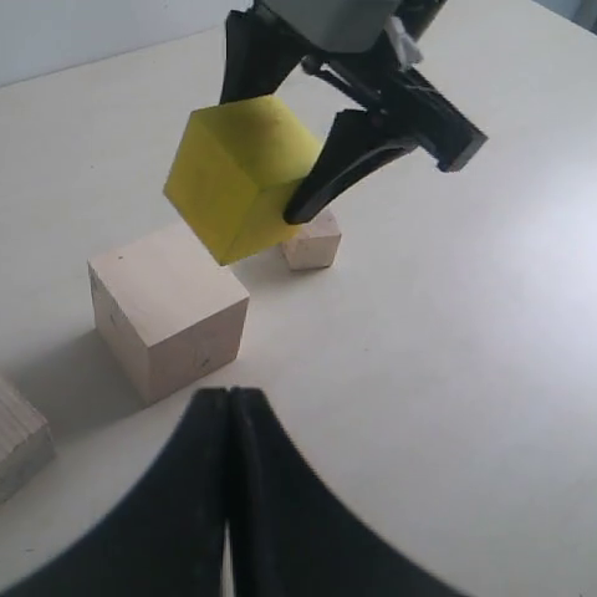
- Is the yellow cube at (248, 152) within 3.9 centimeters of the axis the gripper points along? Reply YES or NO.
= YES
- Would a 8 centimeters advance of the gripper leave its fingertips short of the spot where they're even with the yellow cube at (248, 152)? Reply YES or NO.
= YES
